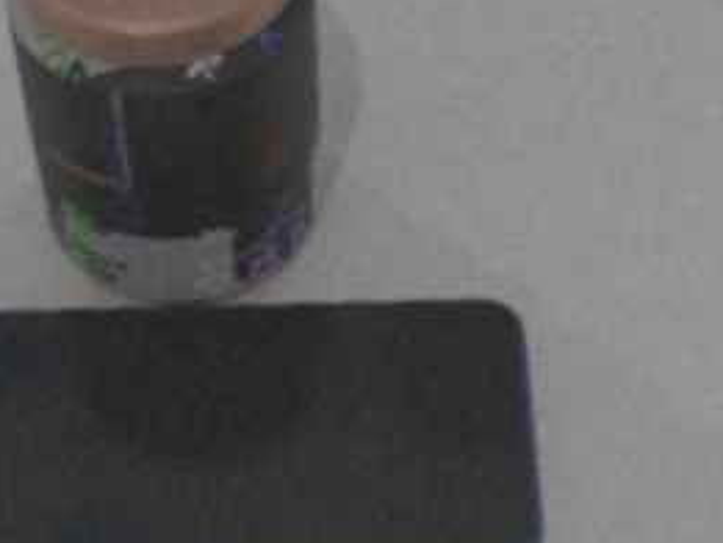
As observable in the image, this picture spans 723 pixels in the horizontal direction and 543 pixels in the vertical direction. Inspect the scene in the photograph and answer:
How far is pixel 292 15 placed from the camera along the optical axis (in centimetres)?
52.1

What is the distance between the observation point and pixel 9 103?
62.4 cm

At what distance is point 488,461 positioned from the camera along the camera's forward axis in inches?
21.47

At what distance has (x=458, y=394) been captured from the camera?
55.7 centimetres

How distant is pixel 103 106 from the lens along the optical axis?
515 mm

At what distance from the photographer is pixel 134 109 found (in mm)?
513

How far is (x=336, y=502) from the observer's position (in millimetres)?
539

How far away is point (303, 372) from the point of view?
56.1cm
